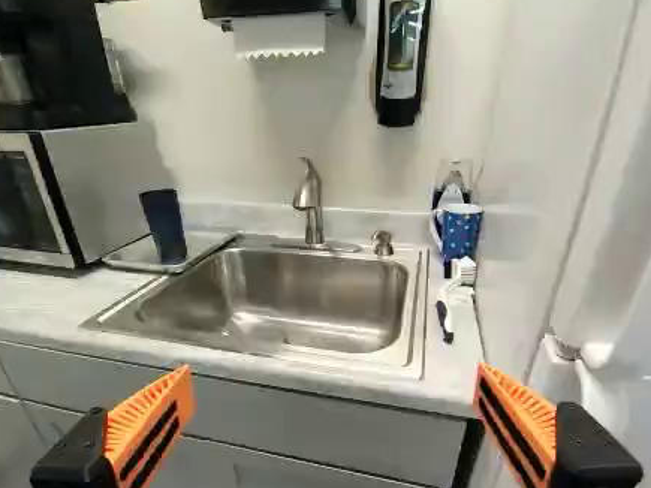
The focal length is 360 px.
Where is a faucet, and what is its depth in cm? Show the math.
Location: (306, 199)
Edge pixels: (304, 157), (309, 245)
Apparent span = √((309 − 304)² + (245 − 157)²) = 88 px
Actual span ≈ 23.1 cm
Distance = focal length × actual span ÷ apparent span = 360 × 23.1 ÷ 88 = 94.5 cm
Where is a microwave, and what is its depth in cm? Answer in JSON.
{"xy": [39, 196], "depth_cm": 73.8}
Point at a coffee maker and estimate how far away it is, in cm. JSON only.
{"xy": [20, 32], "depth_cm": 73.2}
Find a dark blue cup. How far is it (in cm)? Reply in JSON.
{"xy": [162, 210], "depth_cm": 84.5}
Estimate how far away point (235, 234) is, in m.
1.051
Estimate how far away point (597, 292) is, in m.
0.247
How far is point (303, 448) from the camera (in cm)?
60.8
